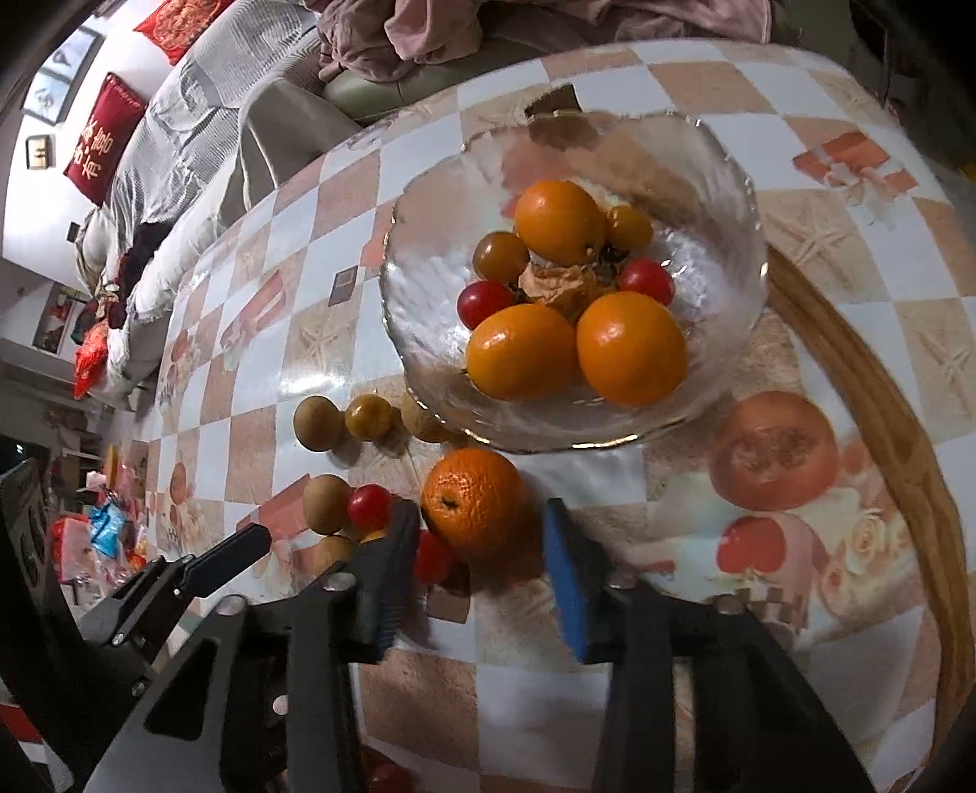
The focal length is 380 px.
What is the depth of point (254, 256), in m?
0.28
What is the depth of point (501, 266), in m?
0.13
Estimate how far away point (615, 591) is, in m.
0.07
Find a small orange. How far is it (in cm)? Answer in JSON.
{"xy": [473, 506], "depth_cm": 10.9}
